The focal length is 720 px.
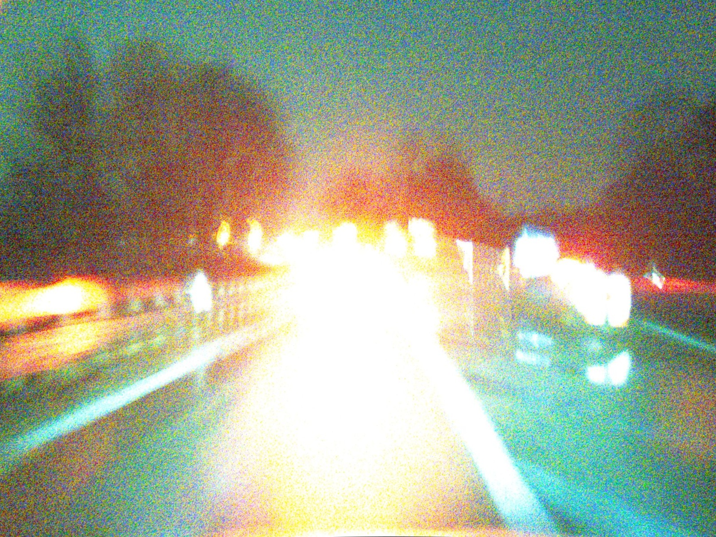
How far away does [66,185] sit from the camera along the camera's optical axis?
125ft

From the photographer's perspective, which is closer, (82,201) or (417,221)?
(82,201)

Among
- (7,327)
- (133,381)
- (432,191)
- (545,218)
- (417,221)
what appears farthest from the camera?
(432,191)

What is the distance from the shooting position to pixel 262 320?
67.2ft

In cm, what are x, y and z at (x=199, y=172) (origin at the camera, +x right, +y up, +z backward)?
(-673, 390, -3104)

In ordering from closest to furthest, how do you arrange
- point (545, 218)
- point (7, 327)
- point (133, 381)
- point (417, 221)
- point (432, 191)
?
point (7, 327) < point (133, 381) < point (545, 218) < point (417, 221) < point (432, 191)

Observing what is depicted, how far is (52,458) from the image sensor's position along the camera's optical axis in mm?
5999

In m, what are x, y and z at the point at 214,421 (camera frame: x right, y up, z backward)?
(-1.44, -1.46, -7.33)

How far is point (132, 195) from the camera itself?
28665 mm

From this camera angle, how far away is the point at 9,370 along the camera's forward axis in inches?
302

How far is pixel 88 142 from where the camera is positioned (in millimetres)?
31431

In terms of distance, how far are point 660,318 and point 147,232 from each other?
22.1m

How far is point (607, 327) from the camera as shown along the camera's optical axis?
18.1 metres

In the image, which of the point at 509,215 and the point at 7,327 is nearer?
the point at 7,327

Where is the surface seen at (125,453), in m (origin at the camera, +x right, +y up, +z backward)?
(-1.91, -1.46, -6.07)

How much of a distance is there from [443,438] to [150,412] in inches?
127

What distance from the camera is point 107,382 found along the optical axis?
375 inches

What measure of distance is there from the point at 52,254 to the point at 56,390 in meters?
31.2

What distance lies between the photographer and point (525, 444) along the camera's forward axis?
21.0ft

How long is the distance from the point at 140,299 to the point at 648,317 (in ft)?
40.3

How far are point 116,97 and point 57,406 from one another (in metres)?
30.8

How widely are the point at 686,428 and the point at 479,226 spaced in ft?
85.8

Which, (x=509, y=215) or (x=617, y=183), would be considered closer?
(x=617, y=183)
